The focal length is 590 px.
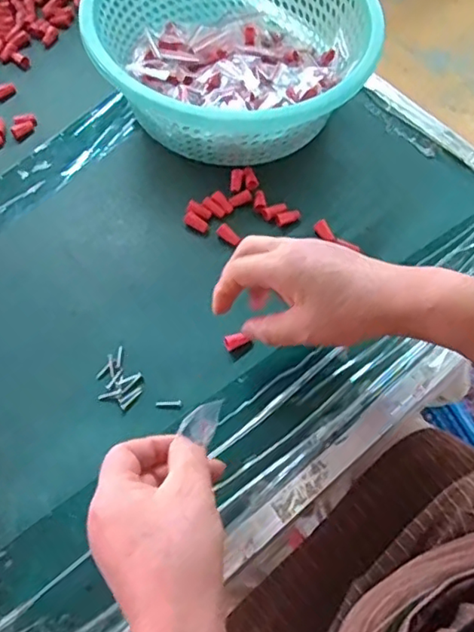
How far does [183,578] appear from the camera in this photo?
28.9cm

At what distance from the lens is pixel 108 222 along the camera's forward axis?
1.835 feet

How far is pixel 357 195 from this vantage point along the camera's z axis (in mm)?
579

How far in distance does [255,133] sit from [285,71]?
92mm

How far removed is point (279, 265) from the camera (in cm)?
39.3

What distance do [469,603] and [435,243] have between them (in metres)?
0.32

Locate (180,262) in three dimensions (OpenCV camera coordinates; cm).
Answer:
(-5.2, -4.9, 54.1)

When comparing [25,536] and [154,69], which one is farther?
[154,69]

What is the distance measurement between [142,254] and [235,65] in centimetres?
20.7

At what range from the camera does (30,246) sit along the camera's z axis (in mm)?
550

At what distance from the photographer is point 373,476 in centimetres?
51.0

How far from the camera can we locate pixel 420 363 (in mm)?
485

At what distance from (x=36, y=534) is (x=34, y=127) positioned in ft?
1.34

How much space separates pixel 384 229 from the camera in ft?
1.84

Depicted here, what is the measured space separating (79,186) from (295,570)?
40.3cm

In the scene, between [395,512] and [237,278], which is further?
[395,512]

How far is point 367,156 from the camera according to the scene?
59.5 cm

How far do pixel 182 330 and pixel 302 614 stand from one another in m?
0.24

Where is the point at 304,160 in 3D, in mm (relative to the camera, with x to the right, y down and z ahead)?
(68, -158, 594)

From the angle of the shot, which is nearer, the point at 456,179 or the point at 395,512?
the point at 395,512

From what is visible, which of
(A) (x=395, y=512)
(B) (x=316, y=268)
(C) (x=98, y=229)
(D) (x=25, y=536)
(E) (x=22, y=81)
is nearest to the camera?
(B) (x=316, y=268)

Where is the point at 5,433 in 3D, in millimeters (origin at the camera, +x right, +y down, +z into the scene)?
(-182, 92, 473)

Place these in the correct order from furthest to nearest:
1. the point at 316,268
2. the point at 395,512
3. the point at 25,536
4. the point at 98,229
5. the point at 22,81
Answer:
the point at 22,81 → the point at 98,229 → the point at 395,512 → the point at 25,536 → the point at 316,268
